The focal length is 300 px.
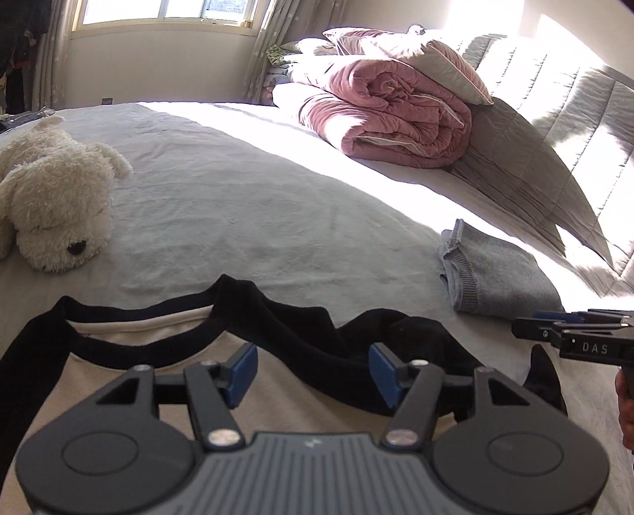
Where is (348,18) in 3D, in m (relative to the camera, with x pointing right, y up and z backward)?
(0.246, 1.841, -1.793)

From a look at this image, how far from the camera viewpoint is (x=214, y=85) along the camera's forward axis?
1.863 meters

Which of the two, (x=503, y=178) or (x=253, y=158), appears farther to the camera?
(x=503, y=178)

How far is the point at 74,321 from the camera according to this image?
0.179 metres

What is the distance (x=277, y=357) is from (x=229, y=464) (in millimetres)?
172

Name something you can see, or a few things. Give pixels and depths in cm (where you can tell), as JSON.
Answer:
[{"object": "white plush dog", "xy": [52, 193]}, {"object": "rolled pink quilt", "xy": [390, 109], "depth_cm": 77.3}, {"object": "cream shirt", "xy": [71, 391], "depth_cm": 14.1}]

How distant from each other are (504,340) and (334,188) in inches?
14.83

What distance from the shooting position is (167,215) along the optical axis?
0.346 metres

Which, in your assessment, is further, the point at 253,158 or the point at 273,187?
the point at 253,158

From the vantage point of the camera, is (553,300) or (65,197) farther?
(553,300)

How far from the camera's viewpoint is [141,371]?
0.272ft

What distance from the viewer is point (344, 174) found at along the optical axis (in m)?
0.627

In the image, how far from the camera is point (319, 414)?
18.8 cm

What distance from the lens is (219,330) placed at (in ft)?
0.724

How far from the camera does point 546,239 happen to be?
2.129ft

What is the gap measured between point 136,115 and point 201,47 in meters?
1.406

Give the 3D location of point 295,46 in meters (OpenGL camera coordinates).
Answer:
(-0.128, 1.330, -1.577)

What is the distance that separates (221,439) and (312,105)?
0.970m
